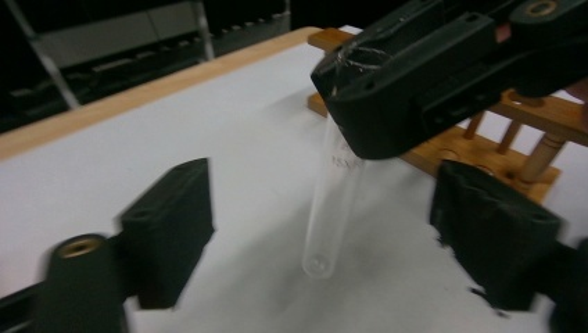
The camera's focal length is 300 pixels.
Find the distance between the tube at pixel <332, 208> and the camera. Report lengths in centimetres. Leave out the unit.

11.7

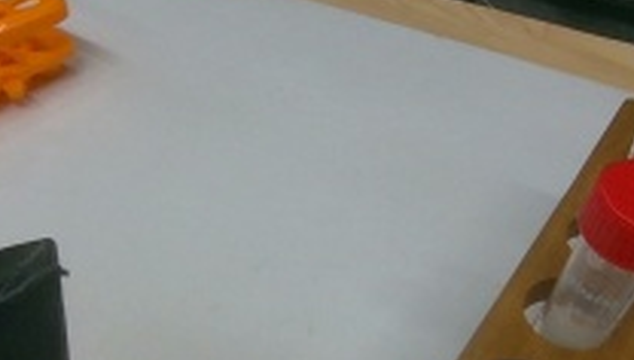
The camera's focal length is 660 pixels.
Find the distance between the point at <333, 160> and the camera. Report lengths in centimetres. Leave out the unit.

34.9

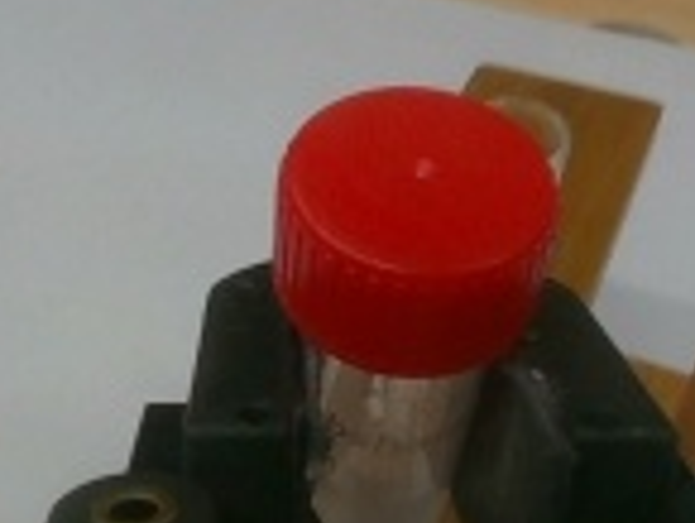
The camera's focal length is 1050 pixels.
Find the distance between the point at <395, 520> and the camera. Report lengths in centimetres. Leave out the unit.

9.4

